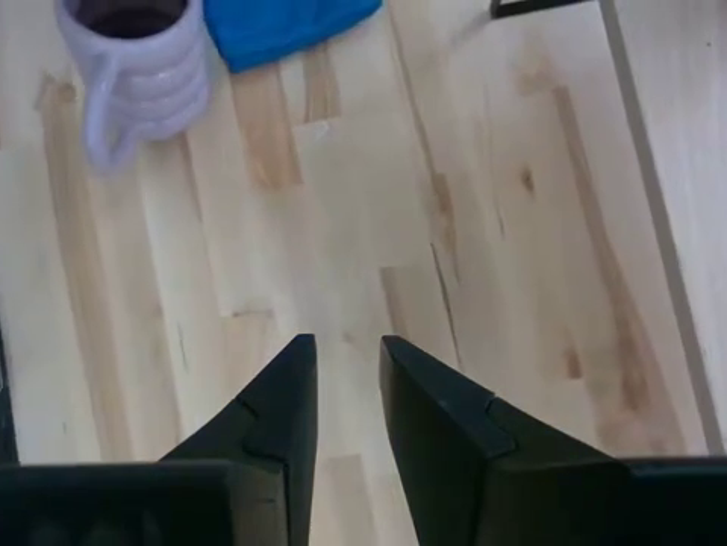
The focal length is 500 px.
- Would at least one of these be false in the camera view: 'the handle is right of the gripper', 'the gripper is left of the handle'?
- Yes.
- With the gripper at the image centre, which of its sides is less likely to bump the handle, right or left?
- Right.
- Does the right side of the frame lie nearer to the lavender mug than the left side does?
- No.
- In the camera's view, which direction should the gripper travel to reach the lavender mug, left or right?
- Left.
